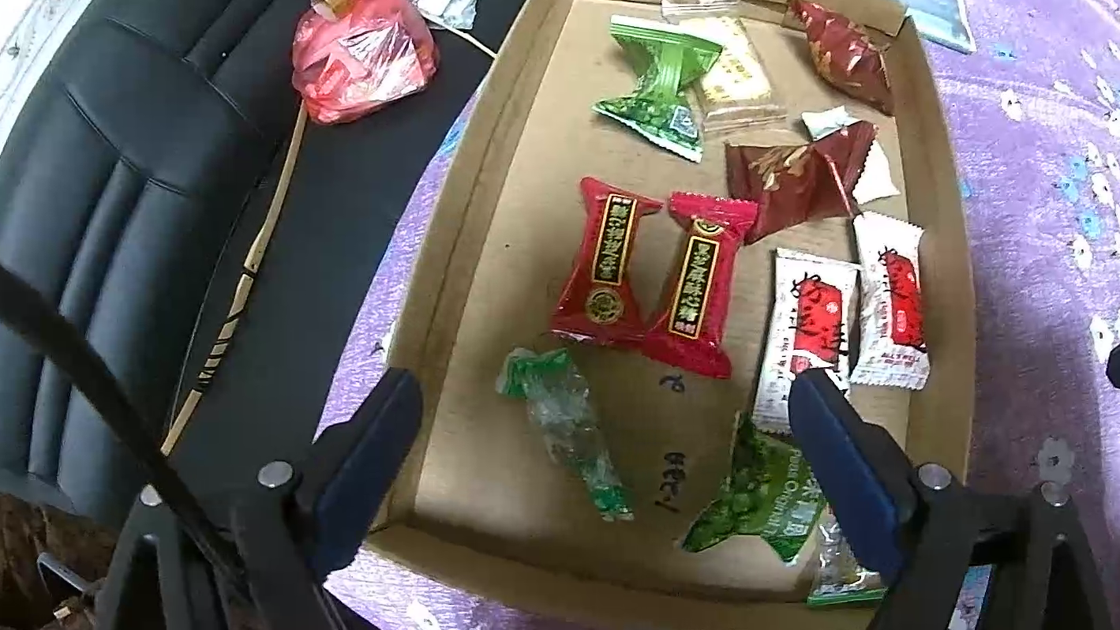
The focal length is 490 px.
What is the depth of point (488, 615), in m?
0.139
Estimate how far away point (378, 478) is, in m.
0.078
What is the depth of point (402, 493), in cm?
15.6
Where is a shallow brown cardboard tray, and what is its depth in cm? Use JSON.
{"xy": [483, 515], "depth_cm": 16.1}
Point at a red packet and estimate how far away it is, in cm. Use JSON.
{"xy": [685, 333], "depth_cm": 17.0}
